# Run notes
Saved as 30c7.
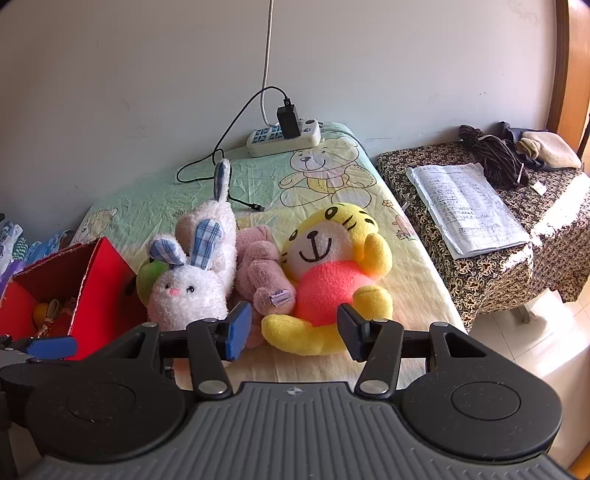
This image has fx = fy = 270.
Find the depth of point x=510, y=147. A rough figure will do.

About 644 mm

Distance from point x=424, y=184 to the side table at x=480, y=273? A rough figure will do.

About 256 mm

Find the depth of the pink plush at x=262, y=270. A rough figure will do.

About 281 mm

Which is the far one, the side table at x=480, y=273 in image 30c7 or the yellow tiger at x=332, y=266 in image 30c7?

The side table

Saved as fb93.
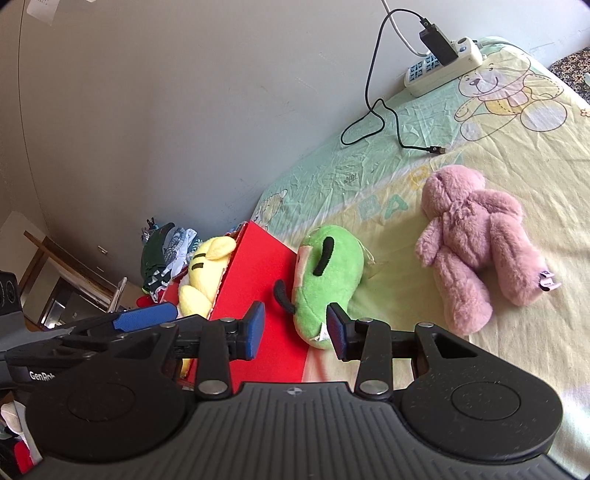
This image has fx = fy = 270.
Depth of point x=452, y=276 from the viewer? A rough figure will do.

About 182 mm

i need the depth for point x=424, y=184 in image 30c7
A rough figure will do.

About 588 mm

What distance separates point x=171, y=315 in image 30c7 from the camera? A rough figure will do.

About 215 mm

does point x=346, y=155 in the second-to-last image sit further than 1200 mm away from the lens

Nope

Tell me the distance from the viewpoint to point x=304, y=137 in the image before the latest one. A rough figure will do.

About 557 mm

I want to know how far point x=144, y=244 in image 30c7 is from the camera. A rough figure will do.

About 470 mm

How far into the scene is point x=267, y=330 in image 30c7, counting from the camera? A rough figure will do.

About 237 mm

